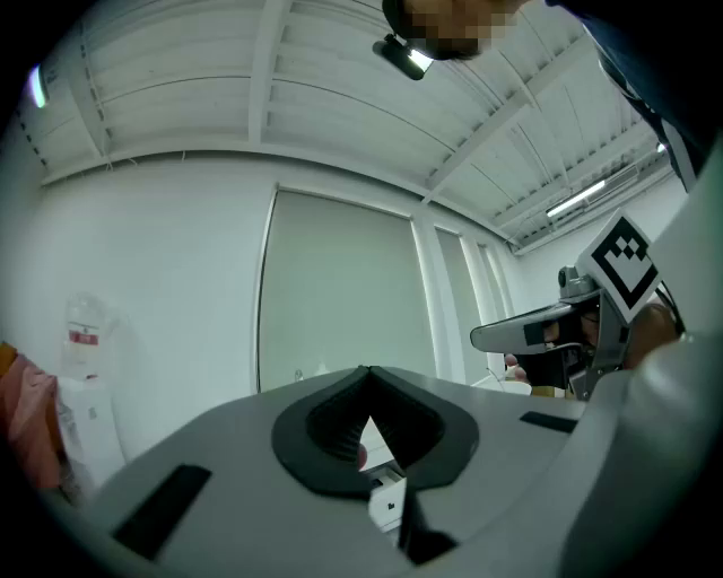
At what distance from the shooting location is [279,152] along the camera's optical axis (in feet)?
3.85

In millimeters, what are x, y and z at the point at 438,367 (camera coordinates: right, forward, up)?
(750, 1519, -806)

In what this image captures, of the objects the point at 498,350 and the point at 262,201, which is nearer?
the point at 498,350

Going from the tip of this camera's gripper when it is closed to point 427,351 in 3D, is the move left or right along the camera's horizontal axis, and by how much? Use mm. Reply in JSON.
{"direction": "right", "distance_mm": 625}

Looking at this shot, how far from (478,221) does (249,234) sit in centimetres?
308.1

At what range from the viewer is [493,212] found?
7.827ft

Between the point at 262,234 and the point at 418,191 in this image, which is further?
the point at 418,191

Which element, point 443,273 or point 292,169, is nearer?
point 292,169

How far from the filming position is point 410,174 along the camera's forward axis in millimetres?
1761

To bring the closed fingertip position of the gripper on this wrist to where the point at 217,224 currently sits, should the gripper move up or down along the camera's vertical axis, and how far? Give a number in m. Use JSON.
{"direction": "up", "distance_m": 0.486}

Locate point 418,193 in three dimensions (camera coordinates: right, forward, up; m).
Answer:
(0.660, 1.839, 1.113)

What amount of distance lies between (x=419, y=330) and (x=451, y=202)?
5.700ft

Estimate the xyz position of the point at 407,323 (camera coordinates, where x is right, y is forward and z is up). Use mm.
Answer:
(413, 1552, -348)

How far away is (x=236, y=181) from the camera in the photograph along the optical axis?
3.484 feet

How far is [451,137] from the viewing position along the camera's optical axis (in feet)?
4.24

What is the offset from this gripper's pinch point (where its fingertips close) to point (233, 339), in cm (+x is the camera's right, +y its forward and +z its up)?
(-74.4, 69.8, -24.7)

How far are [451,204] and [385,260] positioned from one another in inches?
53.37

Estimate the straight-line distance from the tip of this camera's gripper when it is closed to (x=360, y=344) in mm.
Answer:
1253

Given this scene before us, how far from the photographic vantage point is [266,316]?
1064 mm

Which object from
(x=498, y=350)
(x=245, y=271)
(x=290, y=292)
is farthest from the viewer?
(x=290, y=292)

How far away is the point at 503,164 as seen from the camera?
1.49 m

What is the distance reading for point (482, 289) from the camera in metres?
2.15

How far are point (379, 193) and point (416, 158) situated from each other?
1.889 ft

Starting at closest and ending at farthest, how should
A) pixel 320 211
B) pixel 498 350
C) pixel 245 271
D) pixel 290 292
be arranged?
pixel 498 350
pixel 245 271
pixel 290 292
pixel 320 211

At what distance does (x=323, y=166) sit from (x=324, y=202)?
0.39m

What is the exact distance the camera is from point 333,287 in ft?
4.42

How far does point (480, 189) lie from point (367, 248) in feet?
6.31
